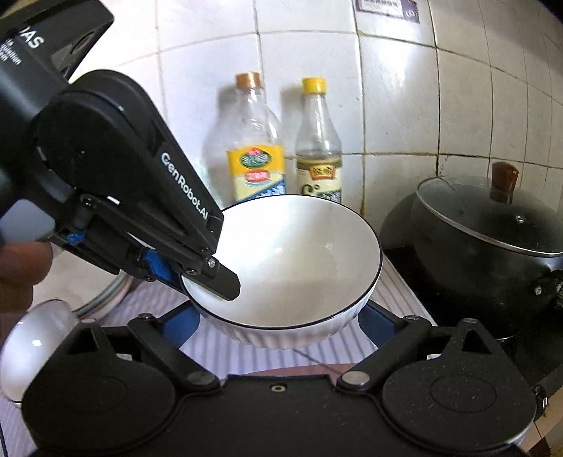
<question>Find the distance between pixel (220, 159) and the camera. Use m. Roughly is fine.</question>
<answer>Pixel (220, 159) sits about 0.38 m away.</answer>
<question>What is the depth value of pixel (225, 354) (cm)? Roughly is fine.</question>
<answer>Maybe 25 cm.</answer>
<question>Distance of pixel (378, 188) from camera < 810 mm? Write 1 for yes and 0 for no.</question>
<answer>1</answer>
